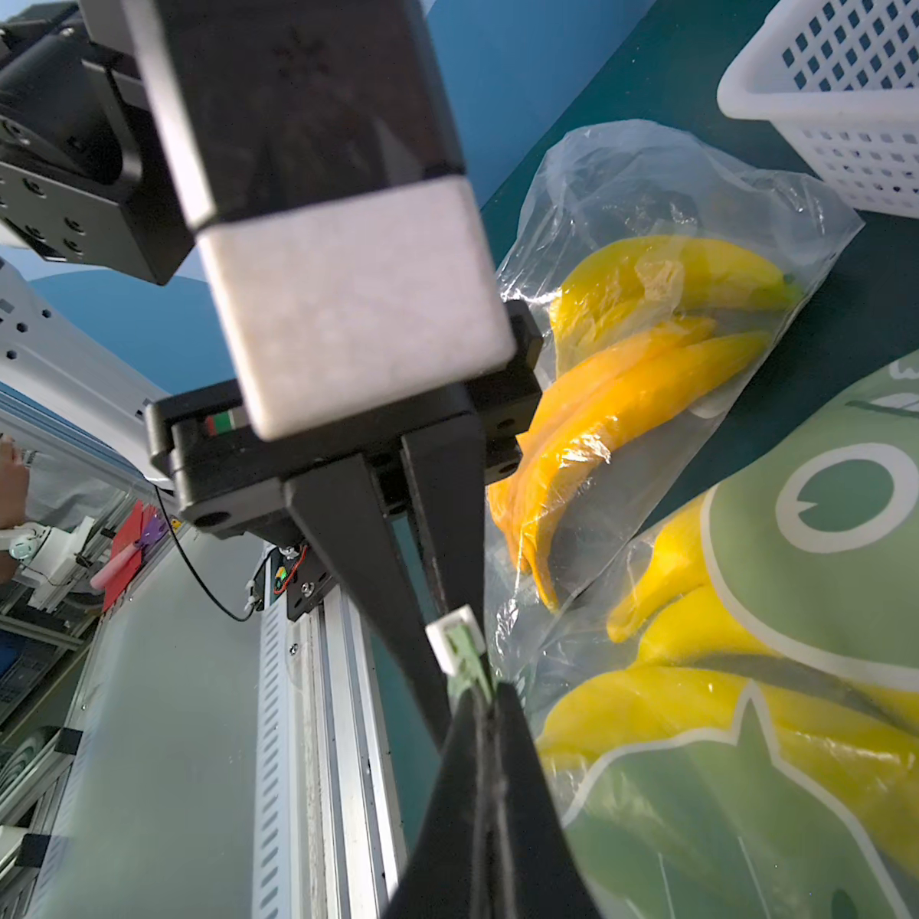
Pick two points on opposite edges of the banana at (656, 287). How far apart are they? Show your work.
Real size ≈ 13.4 cm
Opposite edges: (549, 318), (762, 257)
Apparent size = √((762 - 549)² + (318 - 257)²) = 222 px
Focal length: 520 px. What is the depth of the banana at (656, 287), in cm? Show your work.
Depth = focal length × real size / apparent size = 520 × 13.4 / 222 = 31.4 cm
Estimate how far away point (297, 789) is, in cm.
37.7
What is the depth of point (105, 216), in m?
0.17
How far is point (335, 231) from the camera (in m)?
0.06
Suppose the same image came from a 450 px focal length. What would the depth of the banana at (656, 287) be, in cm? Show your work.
Depth = focal length × real size / apparent size = 450 × 13.4 / 222 = 27.2 cm
